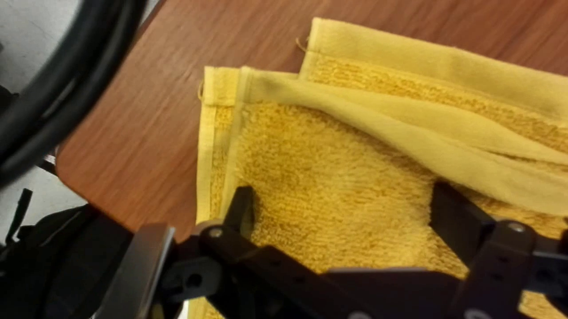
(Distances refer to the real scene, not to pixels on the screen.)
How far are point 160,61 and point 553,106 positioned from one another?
180mm

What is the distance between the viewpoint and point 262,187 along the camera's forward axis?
15.8cm

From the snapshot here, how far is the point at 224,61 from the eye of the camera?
5.97 inches

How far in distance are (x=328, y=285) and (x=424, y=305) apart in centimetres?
2.7

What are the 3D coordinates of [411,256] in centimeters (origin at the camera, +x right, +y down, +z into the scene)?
(6.3, 4.8, 16.3)

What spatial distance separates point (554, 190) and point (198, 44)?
0.18 metres

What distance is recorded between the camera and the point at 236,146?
15.5cm

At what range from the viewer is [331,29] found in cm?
14.6

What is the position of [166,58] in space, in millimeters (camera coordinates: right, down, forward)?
(-55, -48, 151)

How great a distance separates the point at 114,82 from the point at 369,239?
0.14 meters

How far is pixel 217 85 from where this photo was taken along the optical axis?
15.1 centimetres

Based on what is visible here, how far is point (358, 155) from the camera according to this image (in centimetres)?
15.4

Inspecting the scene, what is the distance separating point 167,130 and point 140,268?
0.08 metres

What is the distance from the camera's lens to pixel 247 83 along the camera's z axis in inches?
5.87

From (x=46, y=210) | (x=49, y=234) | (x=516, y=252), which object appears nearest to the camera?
(x=516, y=252)

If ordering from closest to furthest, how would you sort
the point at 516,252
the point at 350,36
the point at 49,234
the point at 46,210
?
the point at 516,252, the point at 350,36, the point at 49,234, the point at 46,210

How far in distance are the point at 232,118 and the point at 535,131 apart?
141 millimetres

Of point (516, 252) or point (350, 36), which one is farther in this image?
point (350, 36)

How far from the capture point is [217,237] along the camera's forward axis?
4.32 inches

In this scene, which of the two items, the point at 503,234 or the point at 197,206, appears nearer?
the point at 503,234

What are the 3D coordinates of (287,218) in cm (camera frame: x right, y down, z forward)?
(0.1, 2.8, 16.0)

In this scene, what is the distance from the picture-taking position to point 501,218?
0.15 metres

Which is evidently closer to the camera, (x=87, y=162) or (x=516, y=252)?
(x=516, y=252)
